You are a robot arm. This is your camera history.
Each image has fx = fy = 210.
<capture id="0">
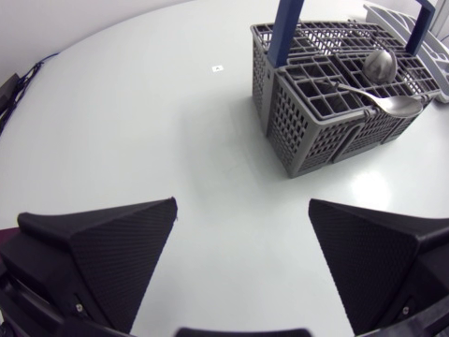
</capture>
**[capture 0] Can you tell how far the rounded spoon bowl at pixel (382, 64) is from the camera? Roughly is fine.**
Along the camera's viewing axis, the rounded spoon bowl at pixel (382, 64) is 136 mm out.

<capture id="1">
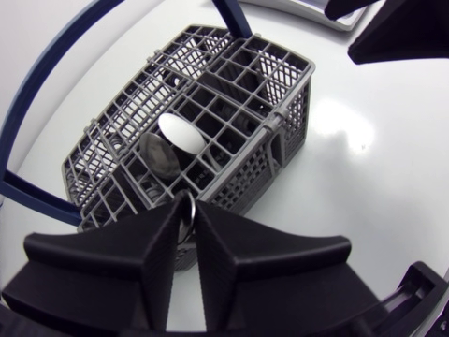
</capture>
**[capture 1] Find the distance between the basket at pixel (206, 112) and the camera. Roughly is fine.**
The picture puts the basket at pixel (206, 112) at a depth of 143 mm.

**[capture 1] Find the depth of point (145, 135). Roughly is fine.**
The depth of point (145, 135) is 118 mm.

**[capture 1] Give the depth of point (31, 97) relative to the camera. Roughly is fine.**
The camera depth at point (31, 97) is 70 mm.

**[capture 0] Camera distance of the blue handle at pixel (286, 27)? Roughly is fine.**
The blue handle at pixel (286, 27) has a depth from the camera of 128 mm.

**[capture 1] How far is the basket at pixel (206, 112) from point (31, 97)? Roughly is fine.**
The vector from the basket at pixel (206, 112) to point (31, 97) has a length of 112 mm.

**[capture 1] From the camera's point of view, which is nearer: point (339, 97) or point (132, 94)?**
Looking at point (339, 97) and point (132, 94), what sits nearer the lens is point (132, 94).

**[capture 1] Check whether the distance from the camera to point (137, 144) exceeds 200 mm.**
no

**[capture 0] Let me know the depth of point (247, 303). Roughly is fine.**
The camera sees point (247, 303) at a depth of 196 mm.

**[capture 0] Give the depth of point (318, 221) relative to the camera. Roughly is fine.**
The distance from the camera to point (318, 221) is 102 mm.

